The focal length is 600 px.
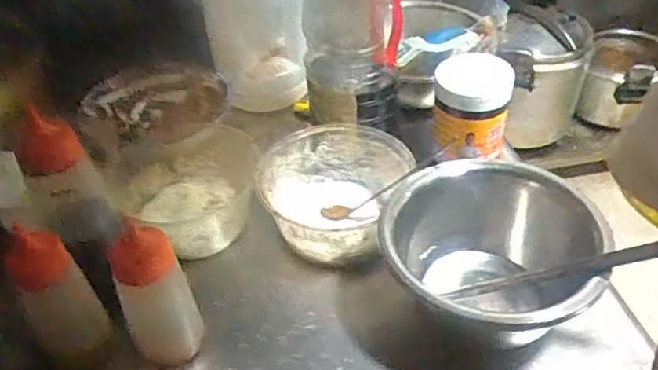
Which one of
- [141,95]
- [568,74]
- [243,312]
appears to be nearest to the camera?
[243,312]

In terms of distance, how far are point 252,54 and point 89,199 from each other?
0.418 meters

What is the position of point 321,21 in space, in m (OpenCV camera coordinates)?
(-0.008, -0.196, 0.725)

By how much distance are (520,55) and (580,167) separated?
48.5cm

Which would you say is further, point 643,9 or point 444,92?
point 643,9

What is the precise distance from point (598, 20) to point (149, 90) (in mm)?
2048

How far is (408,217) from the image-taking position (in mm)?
600

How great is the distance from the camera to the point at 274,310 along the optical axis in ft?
1.984

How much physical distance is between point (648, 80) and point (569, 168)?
1.242ft

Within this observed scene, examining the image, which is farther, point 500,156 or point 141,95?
point 141,95

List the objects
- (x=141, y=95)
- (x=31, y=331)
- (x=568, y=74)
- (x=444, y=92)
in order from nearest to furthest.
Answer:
(x=31, y=331)
(x=444, y=92)
(x=141, y=95)
(x=568, y=74)

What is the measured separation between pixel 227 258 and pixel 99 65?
51.8 cm

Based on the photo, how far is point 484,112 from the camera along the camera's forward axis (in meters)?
0.682

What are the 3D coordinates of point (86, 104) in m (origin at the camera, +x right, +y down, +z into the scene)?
(-0.328, -0.108, 0.817)

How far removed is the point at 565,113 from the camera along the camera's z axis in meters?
2.003

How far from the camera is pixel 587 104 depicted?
2041 millimetres

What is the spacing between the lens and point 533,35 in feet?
6.337

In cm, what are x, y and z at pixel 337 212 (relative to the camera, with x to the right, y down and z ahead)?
(1.0, 3.1, 68.5)

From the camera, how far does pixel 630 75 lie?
195.4cm

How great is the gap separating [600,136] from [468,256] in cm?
166.1

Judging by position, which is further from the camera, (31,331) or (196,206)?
(196,206)

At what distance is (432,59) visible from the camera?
0.765 meters

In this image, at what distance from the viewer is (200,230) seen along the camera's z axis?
0.622 metres
